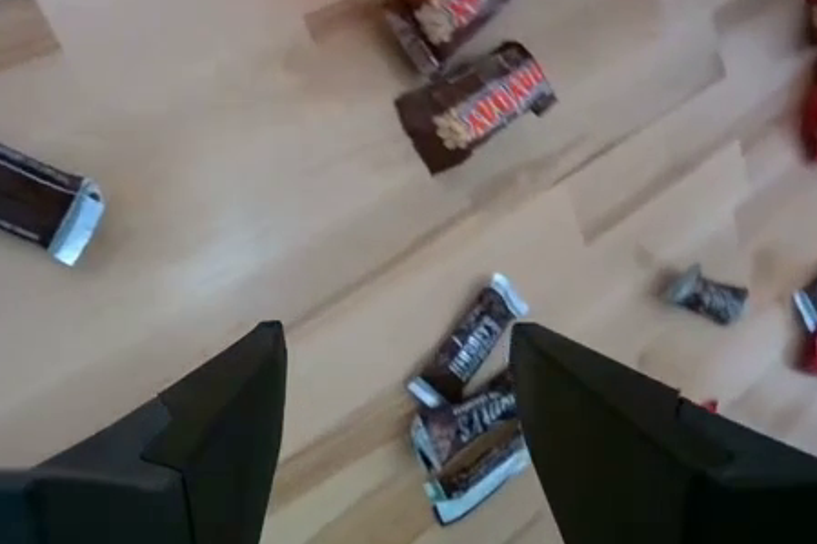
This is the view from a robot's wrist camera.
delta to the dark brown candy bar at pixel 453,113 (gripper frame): right by 4 cm, then up by 2 cm, then forward by 18 cm
